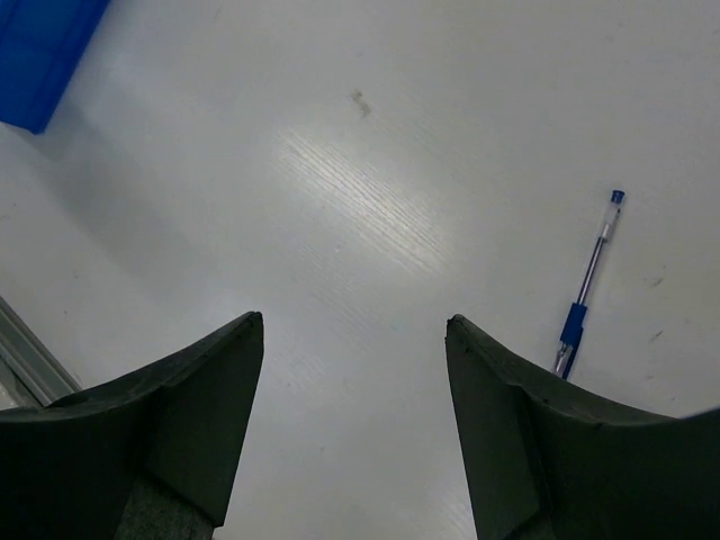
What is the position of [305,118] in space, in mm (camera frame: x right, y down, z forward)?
(-56, -128, 382)

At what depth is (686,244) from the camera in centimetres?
29.7

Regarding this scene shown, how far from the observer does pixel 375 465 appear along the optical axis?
1.156 feet

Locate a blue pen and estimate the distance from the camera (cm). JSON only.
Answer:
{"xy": [587, 287], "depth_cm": 31.2}

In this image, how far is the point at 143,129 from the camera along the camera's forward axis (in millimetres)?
431

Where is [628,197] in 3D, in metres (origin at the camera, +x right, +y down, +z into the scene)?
(0.182, -0.049, 0.308)

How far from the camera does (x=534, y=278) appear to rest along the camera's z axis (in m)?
0.32

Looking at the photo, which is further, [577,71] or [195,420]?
[577,71]

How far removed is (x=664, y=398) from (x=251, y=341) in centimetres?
29.4

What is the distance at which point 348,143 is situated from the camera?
0.37 meters

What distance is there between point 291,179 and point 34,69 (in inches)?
11.61

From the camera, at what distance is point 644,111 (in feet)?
1.01

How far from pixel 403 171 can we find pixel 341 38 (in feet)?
0.43

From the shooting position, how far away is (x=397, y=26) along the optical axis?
362 millimetres

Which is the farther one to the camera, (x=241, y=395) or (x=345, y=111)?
(x=345, y=111)

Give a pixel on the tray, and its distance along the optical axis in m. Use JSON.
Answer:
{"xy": [41, 51], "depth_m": 0.429}

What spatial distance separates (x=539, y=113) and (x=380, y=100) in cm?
12.5

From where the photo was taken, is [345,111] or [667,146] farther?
[345,111]

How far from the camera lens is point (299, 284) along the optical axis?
14.85 inches
